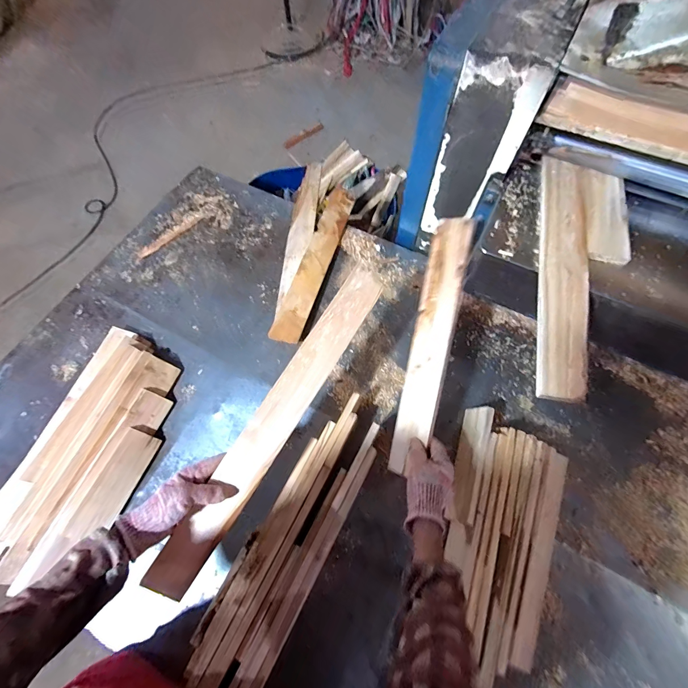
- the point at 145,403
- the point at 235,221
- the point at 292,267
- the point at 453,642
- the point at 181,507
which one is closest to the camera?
the point at 453,642

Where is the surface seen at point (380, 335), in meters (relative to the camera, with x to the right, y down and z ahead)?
(0.085, -0.021, 0.769)

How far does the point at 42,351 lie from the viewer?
768 mm

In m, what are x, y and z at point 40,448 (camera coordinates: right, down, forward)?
(-0.597, 0.206, 0.644)

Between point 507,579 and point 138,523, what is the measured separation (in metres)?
0.557

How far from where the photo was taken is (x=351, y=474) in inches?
23.11

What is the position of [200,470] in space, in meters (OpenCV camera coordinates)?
(-0.220, 0.194, 0.500)

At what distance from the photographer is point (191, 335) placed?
0.778 m

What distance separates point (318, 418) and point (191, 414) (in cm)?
27.5

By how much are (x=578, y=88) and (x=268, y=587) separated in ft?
2.898

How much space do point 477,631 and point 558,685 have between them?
0.575 feet

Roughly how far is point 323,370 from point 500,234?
38.0 centimetres

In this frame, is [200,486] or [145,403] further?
[145,403]

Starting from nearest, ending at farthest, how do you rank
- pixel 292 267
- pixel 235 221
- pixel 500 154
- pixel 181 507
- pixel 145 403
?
pixel 181 507
pixel 500 154
pixel 145 403
pixel 292 267
pixel 235 221

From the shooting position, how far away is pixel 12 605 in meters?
0.339

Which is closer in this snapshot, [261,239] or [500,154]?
[500,154]

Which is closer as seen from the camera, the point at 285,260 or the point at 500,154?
the point at 500,154

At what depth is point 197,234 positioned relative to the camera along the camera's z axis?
90.3cm

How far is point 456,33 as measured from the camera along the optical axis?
1.733ft

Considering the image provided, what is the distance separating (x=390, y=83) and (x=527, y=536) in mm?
2568

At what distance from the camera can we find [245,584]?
527 millimetres

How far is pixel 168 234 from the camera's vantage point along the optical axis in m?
0.900

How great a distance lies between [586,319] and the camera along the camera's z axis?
47.1 cm
